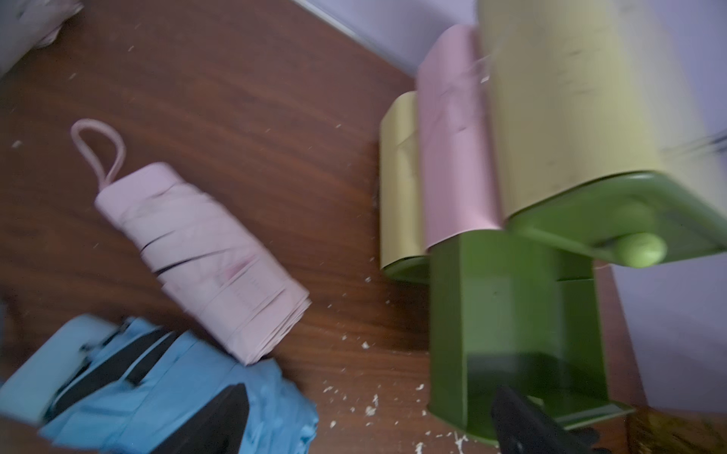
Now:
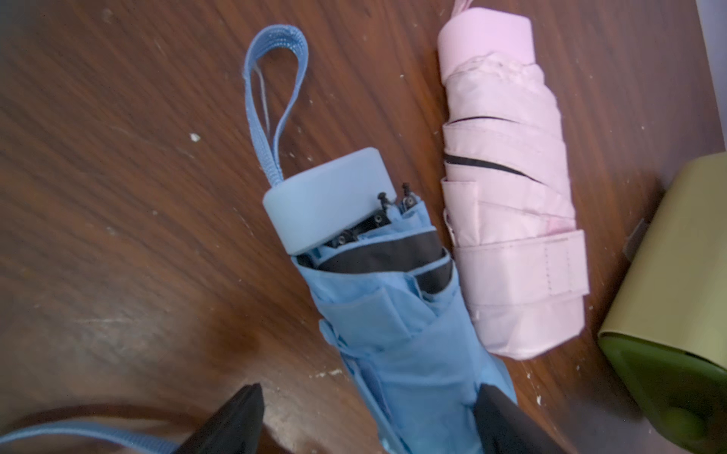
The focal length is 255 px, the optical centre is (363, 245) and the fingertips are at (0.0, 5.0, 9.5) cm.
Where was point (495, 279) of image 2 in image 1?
[215, 327]
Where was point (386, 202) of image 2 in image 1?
[88, 348]
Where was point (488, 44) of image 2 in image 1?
[125, 202]
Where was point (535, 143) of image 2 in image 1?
[194, 234]
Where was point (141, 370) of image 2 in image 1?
out of view
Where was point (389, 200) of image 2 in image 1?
[93, 344]
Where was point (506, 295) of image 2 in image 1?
[226, 329]
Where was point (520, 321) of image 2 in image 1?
[242, 338]
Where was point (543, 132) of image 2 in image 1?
[198, 223]
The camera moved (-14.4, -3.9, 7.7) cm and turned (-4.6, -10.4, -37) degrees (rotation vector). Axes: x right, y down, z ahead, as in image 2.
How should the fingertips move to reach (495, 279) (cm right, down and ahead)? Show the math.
In image 1: (215, 327)
Lens distortion: small
Corrected for the turn = (215, 327) rotated by (4.6, 10.4, 37) degrees = (259, 219)
Disparity in x = 259 - 495 = -236 px
Pixels from centre = 259 - 363 = -104 px
Depth = (focal length × move right - pixels from centre × move ahead) / disparity = (255 × (-14.4) - (-104) × 7.7) / (-236) = (-3672 - (-800.8)) / (-236) = -2871.2 / (-236) = 12.2 cm
Right of the camera = (x - centre x) × depth / focal length = (495 - 363) × 12.2 / 255 = 6.3 cm
Down from the camera = (y - centre y) × depth / focal length = (279 - 245) × 12.2 / 255 = 1.6 cm
From the fingertips = (right, down, depth) - fingertips = (6.3, 1.6, 12.2) - (0.0, 5.0, 9.5) = (6.3, -3.4, 2.7) cm
Between the fingers? no
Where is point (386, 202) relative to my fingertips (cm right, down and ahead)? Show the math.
In image 1: (88, 348)
Lens distortion: small
Corrected for the turn = (88, 348) rotated by (4.6, 10.4, 37) degrees = (172, 170)
Disparity in x = 172 - 386 = -214 px
Pixels from centre = 172 - 363 = -191 px
Depth = (focal length × move right - pixels from centre × move ahead) / disparity = (255 × (-14.4) - (-191) × 7.7) / (-214) = (-3672 - (-1470.7)) / (-214) = -2201.3 / (-214) = 10.3 cm
Right of the camera = (x - centre x) × depth / focal length = (386 - 363) × 10.3 / 255 = 0.9 cm
Down from the camera = (y - centre y) × depth / focal length = (202 - 245) × 10.3 / 255 = -1.7 cm
From the fingertips = (right, down, depth) - fingertips = (0.9, -1.7, 10.3) - (0.0, 5.0, 9.5) = (0.9, -6.7, 0.8) cm
Between the fingers? no
